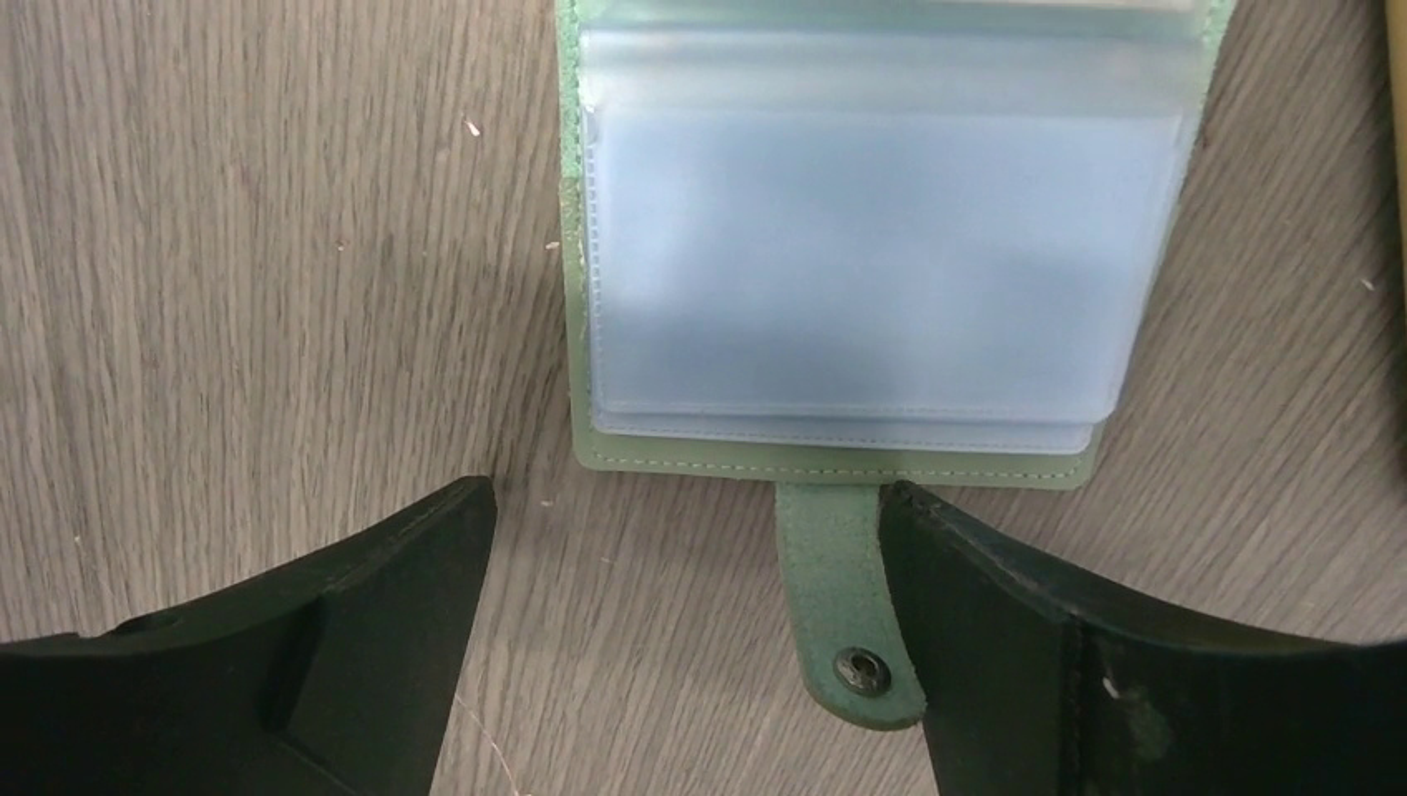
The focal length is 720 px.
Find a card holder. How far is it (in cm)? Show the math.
Position in the image: (863, 234)
Opposite edges: (586, 227), (1168, 227)
Span in pixels = 1168 - 586 = 582 px
True span ≈ 9.6 cm
Distance from the camera = focal length · true span / span in pixels = 720 · 9.6 / 582 = 11.9 cm
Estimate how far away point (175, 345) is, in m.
0.141
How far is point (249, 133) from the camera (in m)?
0.123
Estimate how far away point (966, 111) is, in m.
0.108
